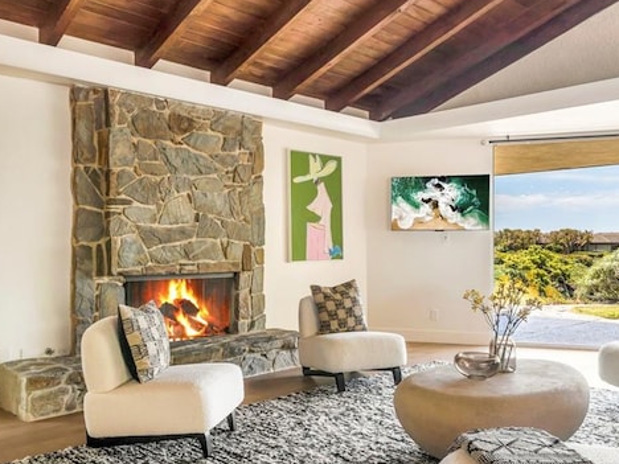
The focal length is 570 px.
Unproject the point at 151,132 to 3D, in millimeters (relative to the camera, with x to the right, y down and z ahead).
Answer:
(-1366, -855, 4854)

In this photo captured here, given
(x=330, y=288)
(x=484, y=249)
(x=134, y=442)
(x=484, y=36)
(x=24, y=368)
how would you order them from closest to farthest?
1. (x=134, y=442)
2. (x=24, y=368)
3. (x=330, y=288)
4. (x=484, y=36)
5. (x=484, y=249)

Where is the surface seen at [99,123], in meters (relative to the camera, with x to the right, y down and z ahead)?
(-1.71, -0.88, 4.57)

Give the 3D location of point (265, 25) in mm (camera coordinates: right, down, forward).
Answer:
(-380, -1751, 4852)

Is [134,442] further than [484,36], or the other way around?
[484,36]

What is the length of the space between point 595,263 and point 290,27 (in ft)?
14.5

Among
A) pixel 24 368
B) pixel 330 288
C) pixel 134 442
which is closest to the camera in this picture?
pixel 134 442

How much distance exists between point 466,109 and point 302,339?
3.19m

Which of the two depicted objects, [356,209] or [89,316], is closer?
[89,316]

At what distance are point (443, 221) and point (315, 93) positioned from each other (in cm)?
220

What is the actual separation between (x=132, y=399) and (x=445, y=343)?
15.5 feet

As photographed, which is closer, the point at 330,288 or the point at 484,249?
the point at 330,288

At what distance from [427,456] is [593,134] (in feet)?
16.2

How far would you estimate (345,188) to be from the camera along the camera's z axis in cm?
717

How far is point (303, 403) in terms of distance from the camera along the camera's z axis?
4.10 m

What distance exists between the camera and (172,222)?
504 cm

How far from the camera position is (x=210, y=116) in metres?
5.39

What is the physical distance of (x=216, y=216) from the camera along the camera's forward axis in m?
5.44

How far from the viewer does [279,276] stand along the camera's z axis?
6287mm

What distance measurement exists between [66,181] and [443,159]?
4530mm

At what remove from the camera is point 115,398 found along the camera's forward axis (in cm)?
304

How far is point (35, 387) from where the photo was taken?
12.2 ft

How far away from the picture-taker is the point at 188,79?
5076mm
